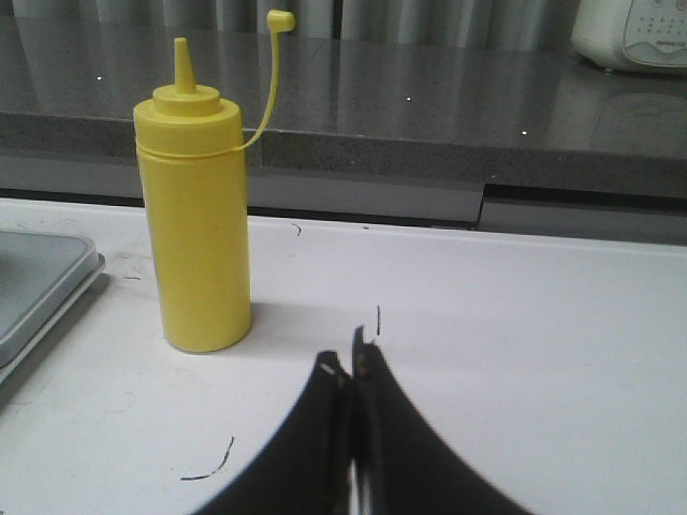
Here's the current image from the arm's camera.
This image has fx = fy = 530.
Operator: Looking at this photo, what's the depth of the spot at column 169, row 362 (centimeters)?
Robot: ~35.7 centimeters.
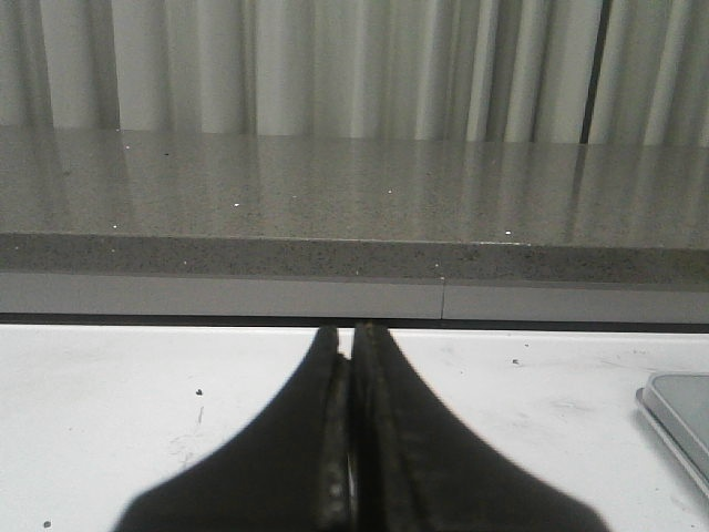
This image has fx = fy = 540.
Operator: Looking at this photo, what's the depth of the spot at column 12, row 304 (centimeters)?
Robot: ~54.5 centimeters.
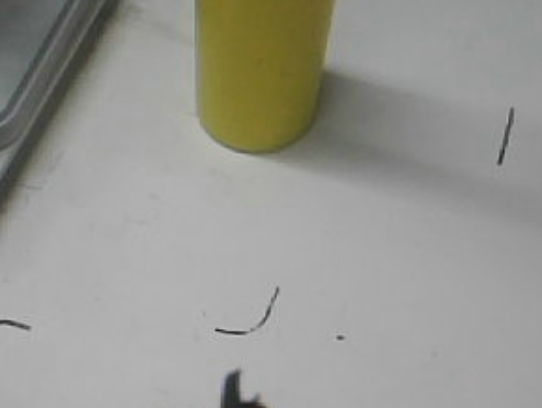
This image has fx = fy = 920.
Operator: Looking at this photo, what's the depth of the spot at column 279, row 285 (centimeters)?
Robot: ~42.9 centimeters.
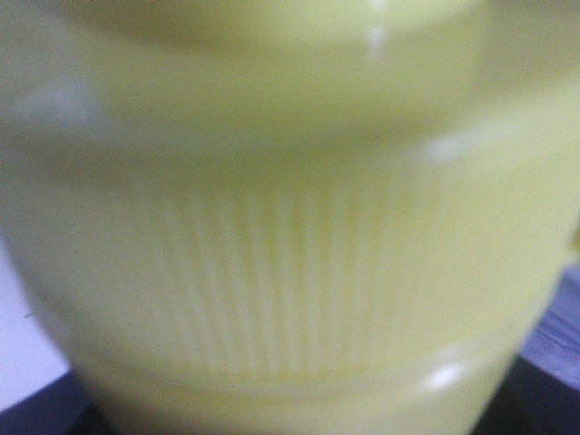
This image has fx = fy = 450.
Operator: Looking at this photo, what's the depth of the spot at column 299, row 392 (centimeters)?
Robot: ~6.8 centimeters.
